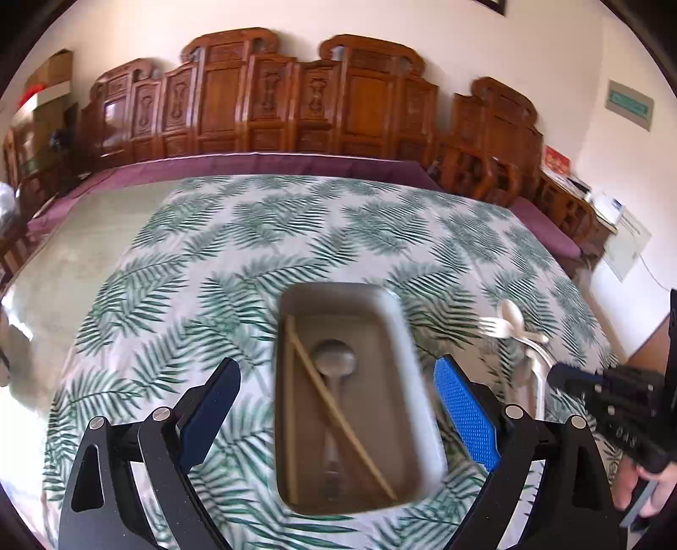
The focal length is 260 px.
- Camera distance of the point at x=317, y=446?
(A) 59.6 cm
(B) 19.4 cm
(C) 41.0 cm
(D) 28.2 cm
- B
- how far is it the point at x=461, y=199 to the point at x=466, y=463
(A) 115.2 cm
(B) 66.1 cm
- B
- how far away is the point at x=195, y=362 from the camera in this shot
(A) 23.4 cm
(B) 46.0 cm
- A
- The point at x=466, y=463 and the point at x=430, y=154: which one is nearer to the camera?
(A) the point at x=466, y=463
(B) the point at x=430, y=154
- A
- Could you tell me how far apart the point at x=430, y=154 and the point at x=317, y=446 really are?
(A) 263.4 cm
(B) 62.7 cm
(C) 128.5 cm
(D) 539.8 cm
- C
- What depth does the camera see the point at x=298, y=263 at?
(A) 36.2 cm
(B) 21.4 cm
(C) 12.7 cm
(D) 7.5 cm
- A
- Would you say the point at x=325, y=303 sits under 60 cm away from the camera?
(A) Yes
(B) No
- A
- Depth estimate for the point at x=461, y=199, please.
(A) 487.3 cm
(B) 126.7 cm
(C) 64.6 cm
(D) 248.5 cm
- C
